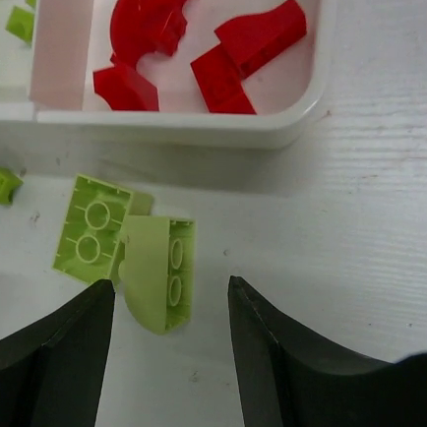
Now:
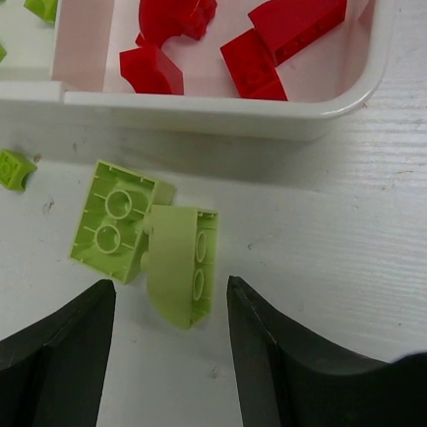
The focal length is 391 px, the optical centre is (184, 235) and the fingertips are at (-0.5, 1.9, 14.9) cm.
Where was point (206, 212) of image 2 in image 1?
[180, 220]
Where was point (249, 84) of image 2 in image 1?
[216, 98]
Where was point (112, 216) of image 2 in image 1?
[92, 227]
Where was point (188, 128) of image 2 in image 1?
[162, 141]
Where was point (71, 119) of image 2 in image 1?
[53, 135]
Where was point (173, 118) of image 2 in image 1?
[145, 133]
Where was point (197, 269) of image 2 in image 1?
[172, 275]
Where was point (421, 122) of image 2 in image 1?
[383, 128]
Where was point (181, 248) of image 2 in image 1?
[155, 256]
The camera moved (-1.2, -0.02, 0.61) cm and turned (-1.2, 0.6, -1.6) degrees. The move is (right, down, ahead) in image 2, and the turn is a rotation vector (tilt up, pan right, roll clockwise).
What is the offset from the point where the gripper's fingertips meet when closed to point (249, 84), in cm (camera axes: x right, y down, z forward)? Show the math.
Match in image 1: (216, 98)
Lens distortion: small
Corrected for the turn = (216, 98) rotated by (1.2, -0.6, 1.6) degrees = (216, 90)
Shift in x = 216 − 249 = -33 px
Pixels from centre = 216 − 184 = 32 px
Depth = (focal length × move right − pixels from centre × move ahead) / shift = (391 × (-1.2) − 32 × 0.61) / (-33) = (-469.2 − 19.52) / (-33) = -488.72 / (-33) = 14.8 cm
Right of the camera = (x − centre x) × depth / focal length = (249 − 184) × 14.8 / 391 = 2.5 cm
Down from the camera = (y − centre y) × depth / focal length = (84 − 235) × 14.8 / 391 = -5.7 cm
Offset = (right, down, depth) − fingertips = (2.5, -5.7, 14.8) − (-0.5, 1.9, 14.9) = (3.0, -7.6, -0.1) cm
Would the fingertips close on that exact spot? no
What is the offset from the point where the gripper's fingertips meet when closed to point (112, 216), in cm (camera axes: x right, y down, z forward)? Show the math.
Match in image 1: (92, 227)
Lens distortion: small
Corrected for the turn = (92, 227) rotated by (1.2, -0.6, 1.6) degrees = (88, 216)
Shift in x = 88 − 112 = -24 px
Pixels from centre = 88 − 184 = -96 px
Depth = (focal length × move right − pixels from centre × move ahead) / shift = (391 × (-1.2) − (-96) × 0.61) / (-24) = (-469.2 − (-58.56)) / (-24) = -410.64 / (-24) = 17.1 cm
Right of the camera = (x − centre x) × depth / focal length = (112 − 184) × 17.1 / 391 = -3.1 cm
Down from the camera = (y − centre y) × depth / focal length = (216 − 235) × 17.1 / 391 = -0.8 cm
Offset = (right, down, depth) − fingertips = (-3.1, -0.8, 17.1) − (-0.5, 1.9, 14.9) = (-2.6, -2.7, 2.2) cm
Would the fingertips close on that exact spot? no
